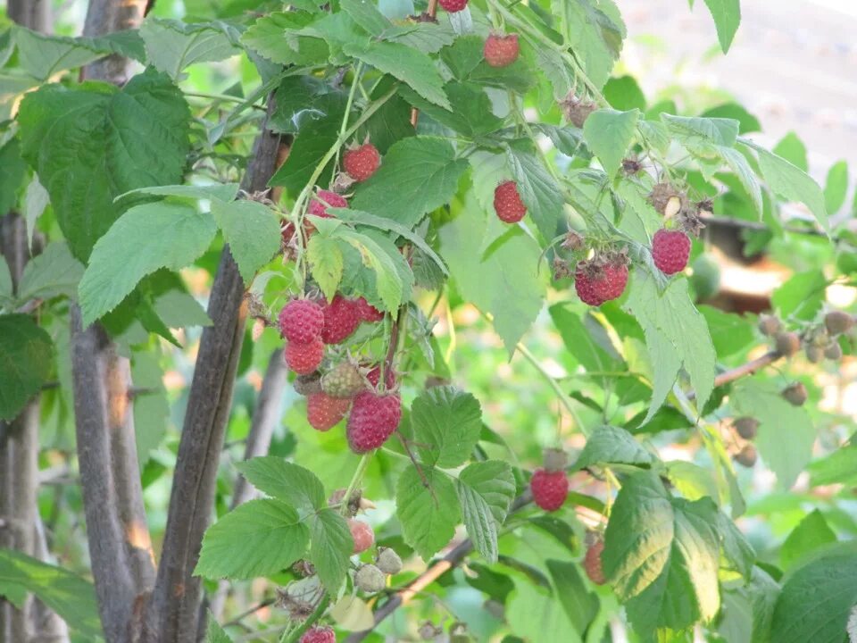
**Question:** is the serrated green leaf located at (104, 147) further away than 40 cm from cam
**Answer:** Yep

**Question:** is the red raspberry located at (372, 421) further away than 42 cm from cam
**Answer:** Yep

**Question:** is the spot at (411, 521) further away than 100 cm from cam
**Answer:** Nope

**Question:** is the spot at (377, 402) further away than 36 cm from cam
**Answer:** Yep

